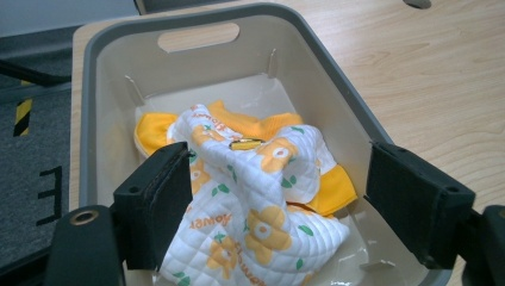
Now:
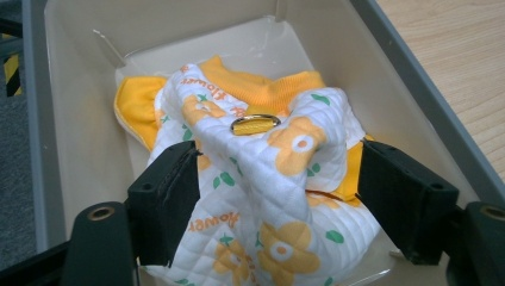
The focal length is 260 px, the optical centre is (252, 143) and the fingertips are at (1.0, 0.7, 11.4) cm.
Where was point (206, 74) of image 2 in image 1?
[211, 112]
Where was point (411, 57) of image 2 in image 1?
[363, 104]
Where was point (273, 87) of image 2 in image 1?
[263, 123]
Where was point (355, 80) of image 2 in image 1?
[327, 122]
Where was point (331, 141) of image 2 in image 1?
[303, 156]
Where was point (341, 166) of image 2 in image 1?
[313, 180]
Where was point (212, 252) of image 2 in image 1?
[207, 249]
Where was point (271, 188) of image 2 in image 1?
[256, 182]
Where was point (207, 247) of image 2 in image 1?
[203, 244]
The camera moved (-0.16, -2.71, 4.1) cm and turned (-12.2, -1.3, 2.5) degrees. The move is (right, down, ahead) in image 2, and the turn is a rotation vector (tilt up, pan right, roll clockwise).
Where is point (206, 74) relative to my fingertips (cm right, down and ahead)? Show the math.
In image 1: (211, 112)
Lens distortion: small
With the camera's turn undone = (211, 112) rotated by (12.2, 1.3, -2.5) degrees = (213, 56)
Disparity in y = 56 - 74 = -18 px
Pixels from centre = 56 - 143 = -87 px
Depth = (focal length × move down - pixels from centre × move ahead) / disparity = (260 × (-2.71) - (-87) × 4.1) / (-18) = (-704.6 - (-356.7)) / (-18) = -347.9 / (-18) = 19.3 cm
Right of the camera = (x - centre x) × depth / focal length = (206 - 252) × 19.3 / 260 = -3.4 cm
Down from the camera = (y - centre y) × depth / focal length = (74 - 143) × 19.3 / 260 = -5.1 cm
From the fingertips = (right, down, depth) - fingertips = (-3.4, -5.1, 19.3) - (1.0, 0.7, 11.4) = (-4.4, -5.8, 7.9) cm
Would the fingertips close on that exact spot? no
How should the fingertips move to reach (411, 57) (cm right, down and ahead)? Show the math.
In image 1: (363, 104)
Lens distortion: small
With the camera's turn undone = (363, 104) rotated by (12.2, 1.3, -2.5) degrees = (374, 38)
Disparity in x = 374 - 411 = -37 px
Pixels from centre = 374 - 252 = 122 px
Depth = (focal length × move right - pixels from centre × move ahead) / disparity = (260 × (-0.16) - 122 × 4.1) / (-37) = (-41.6 - 500.2) / (-37) = -541.8 / (-37) = 14.6 cm
Right of the camera = (x - centre x) × depth / focal length = (411 - 252) × 14.6 / 260 = 8.9 cm
Down from the camera = (y - centre y) × depth / focal length = (57 - 143) × 14.6 / 260 = -4.8 cm
From the fingertips = (right, down, depth) - fingertips = (8.9, -4.8, 14.6) - (1.0, 0.7, 11.4) = (7.9, -5.5, 3.2) cm
Would the fingertips close on that exact spot? no
